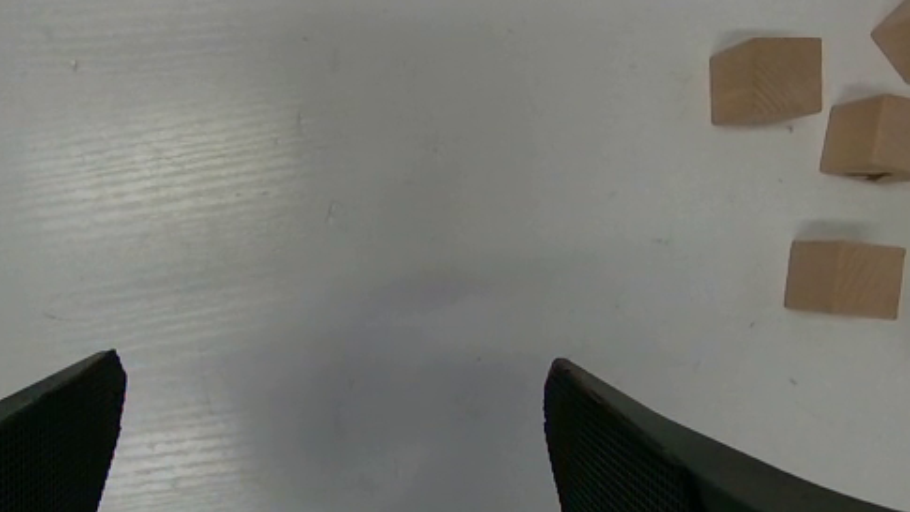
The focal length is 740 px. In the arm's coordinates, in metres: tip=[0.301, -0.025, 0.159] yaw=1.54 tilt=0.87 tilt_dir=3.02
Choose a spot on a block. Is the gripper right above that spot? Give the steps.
Block: pixel (837, 276)
Going straight down, the gripper lands at: (307, 317)
Gap right in the picture ≈ 0.217 m
Gap up in the picture ≈ 0.019 m
Picture right, in the arm's axes = (cos(yaw), sin(yaw)) = (cos(1.54), sin(1.54)) = (0.031, 1.000)
Picture up, in the arm's axes = (-sin(yaw), cos(yaw)) = (-1.000, 0.031)
Move = gap right × picture right + gap up × picture up = 0.217 × (0.031, 1.000) + 0.019 × (-1.000, 0.031) = (-0.012, 0.218) m
Goal = tip + move = (0.301, -0.025) + (-0.012, 0.218) = (0.289, 0.193) m
Length of the move = √((-0.012)² + 0.218²) = 0.218 m
Lined up (within 0.02 m)? 0.218 ≥ 0.02, so no
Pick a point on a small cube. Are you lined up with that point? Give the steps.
Small cube: pixel (882, 137)
Going straight down, the gripper lands at: (307, 317)
Gap right in the picture ≈ 0.232 m
Gap up in the picture ≈ 0.075 m
Picture right, in the arm's axes = (cos(yaw), sin(yaw)) = (cos(1.54), sin(1.54)) = (0.031, 1.000)
Picture up, in the arm's axes = (-sin(yaw), cos(yaw)) = (-1.000, 0.031)
Move = gap right × picture right + gap up × picture up = 0.232 × (0.031, 1.000) + 0.075 × (-1.000, 0.031) = (-0.068, 0.234) m
Goal = tip + move = (0.301, -0.025) + (-0.068, 0.234) = (0.233, 0.209) m
Length of the move = √((-0.068)² + 0.234²) = 0.244 m
Lined up (within 0.02 m)? 0.244 ≥ 0.02, so no
